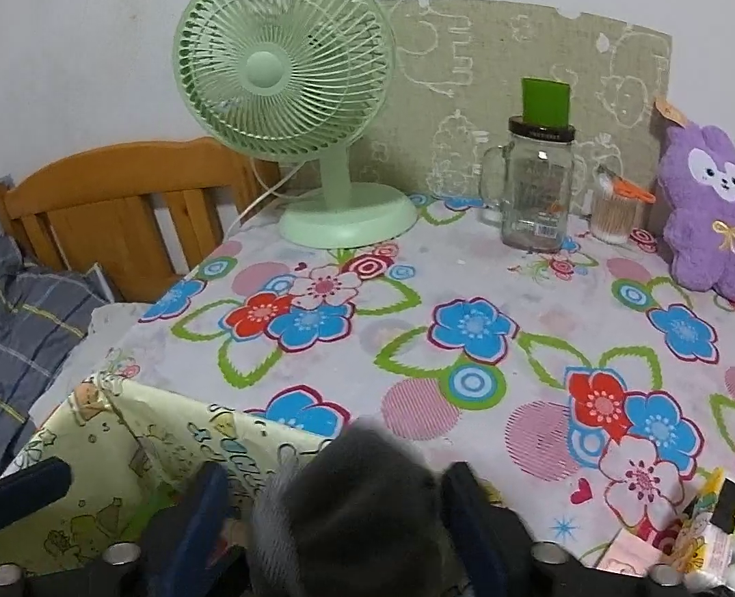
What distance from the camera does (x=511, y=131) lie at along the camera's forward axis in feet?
1.285

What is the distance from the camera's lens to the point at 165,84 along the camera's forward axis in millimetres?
590

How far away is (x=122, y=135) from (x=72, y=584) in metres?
0.827

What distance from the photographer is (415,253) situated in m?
0.447

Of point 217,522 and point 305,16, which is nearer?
point 217,522

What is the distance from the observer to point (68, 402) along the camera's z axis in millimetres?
161

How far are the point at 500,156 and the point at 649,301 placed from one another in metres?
0.274

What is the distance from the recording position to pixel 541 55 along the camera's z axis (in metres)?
0.434

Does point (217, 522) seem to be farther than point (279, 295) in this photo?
No

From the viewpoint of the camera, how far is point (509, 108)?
489 mm

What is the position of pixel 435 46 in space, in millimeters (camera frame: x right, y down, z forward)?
(93, -330, 471)

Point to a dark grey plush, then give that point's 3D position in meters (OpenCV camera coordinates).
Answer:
(358, 510), at (-0.002, 0.049, 0.090)

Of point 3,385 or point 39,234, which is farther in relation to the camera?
point 39,234

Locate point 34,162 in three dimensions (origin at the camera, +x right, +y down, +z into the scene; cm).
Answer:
(-80.8, -38.3, 77.1)

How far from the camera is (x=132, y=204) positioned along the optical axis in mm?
729

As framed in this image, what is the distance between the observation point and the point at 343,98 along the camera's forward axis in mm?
347

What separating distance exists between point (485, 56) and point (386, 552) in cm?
54.8

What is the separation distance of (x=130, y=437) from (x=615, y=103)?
0.604 metres
